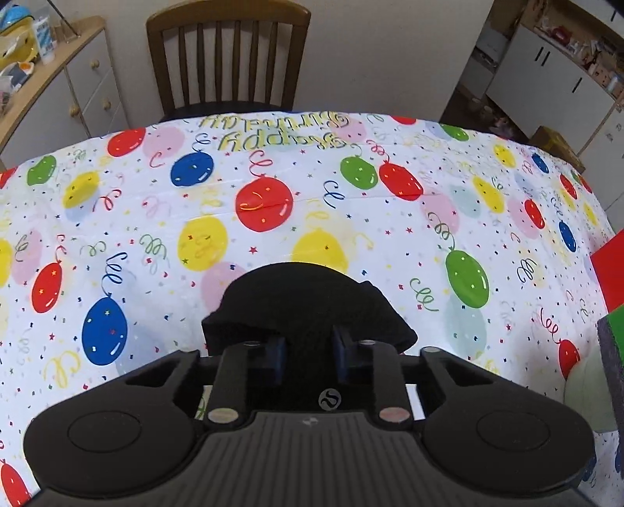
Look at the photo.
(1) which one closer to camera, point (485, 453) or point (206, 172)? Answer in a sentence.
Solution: The closer one is point (485, 453).
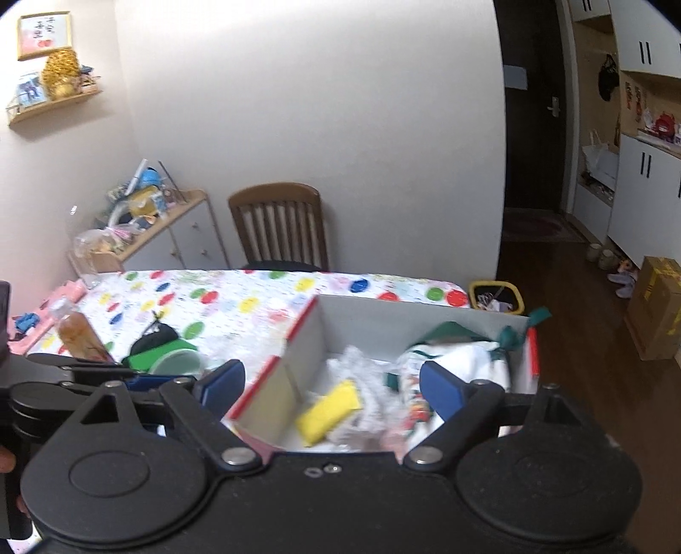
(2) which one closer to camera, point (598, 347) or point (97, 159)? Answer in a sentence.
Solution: The closer one is point (97, 159).
